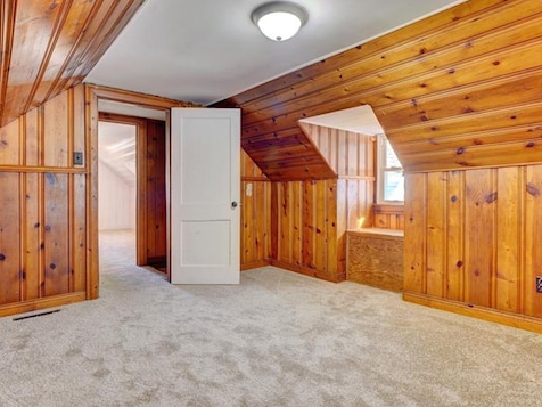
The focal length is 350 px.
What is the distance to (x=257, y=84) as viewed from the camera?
3271mm

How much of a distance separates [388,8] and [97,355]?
8.72 ft

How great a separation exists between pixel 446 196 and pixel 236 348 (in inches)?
84.9

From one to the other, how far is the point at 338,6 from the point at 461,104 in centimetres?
116

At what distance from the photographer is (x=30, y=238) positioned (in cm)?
297

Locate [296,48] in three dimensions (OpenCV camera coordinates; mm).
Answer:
(180, -1087, 2410)

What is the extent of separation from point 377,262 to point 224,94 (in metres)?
2.40

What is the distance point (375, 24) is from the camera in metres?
2.08

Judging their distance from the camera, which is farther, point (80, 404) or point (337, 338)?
point (337, 338)

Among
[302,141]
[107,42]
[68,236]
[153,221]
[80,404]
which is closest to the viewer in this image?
[80,404]

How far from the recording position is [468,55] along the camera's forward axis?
208cm

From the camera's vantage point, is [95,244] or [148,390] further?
[95,244]

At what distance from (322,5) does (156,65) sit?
1492 mm

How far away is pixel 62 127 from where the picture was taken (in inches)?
122

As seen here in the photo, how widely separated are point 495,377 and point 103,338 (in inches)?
95.0

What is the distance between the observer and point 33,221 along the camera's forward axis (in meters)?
2.99

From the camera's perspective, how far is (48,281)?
3059 millimetres

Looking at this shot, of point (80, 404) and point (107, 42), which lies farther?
point (107, 42)

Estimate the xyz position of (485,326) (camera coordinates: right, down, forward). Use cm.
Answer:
(161, 92, 263)

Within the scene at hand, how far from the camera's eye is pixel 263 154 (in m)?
4.39

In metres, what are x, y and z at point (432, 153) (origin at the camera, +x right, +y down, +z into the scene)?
(1.37, -0.43, 2.93)

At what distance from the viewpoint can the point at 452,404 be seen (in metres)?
1.66

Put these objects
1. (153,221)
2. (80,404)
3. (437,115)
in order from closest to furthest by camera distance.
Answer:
(80,404) → (437,115) → (153,221)
